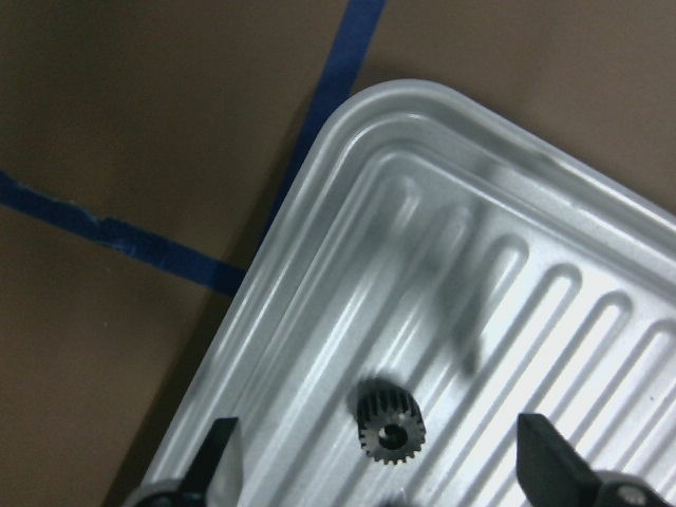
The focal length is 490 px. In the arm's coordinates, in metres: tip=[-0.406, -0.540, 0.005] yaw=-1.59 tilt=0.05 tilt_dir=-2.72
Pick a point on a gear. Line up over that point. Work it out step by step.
Gear: at (391, 423)
Going straight down, the gripper lands at: (376, 431)
Offset right in the image ≈ 0.004 m
Offset up in the image ≈ 0.005 m
Image right, in the arm's axes = (cos(yaw), sin(yaw)) = (cos(-1.59), sin(-1.59)) = (-0.019, -1.000)
Image up, in the arm's axes = (-sin(yaw), cos(yaw)) = (1.000, -0.019)
Move = offset right × image right + offset up × image up = 0.004 × (-0.019, -1.000) + 0.005 × (1.000, -0.019) = (0.005, -0.004) m
Goal = tip + move = (-0.406, -0.540) + (0.005, -0.004) = (-0.401, -0.544) m
Length of the move = √(0.005² + (-0.004)²) = 0.006 m
Already lined up (within 0.02 m)? 0.006 < 0.02, so yes
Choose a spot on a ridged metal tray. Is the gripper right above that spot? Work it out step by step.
Ridged metal tray: at (445, 258)
Going straight down, the gripper lands at: (376, 431)
Offset right in the image ≈ 0.022 m
Offset up in the image ≈ 0.056 m
Image right, in the arm's axes = (cos(yaw), sin(yaw)) = (cos(-1.59), sin(-1.59)) = (-0.019, -1.000)
Image up, in the arm's axes = (-sin(yaw), cos(yaw)) = (1.000, -0.019)
Move = offset right × image right + offset up × image up = 0.022 × (-0.019, -1.000) + 0.056 × (1.000, -0.019) = (0.056, -0.023) m
Goal = tip + move = (-0.406, -0.540) + (0.056, -0.023) = (-0.350, -0.563) m
Length of the move = √(0.056² + (-0.023)²) = 0.061 m
Lined up (within 0.02 m)? 0.061 ≥ 0.02, so no
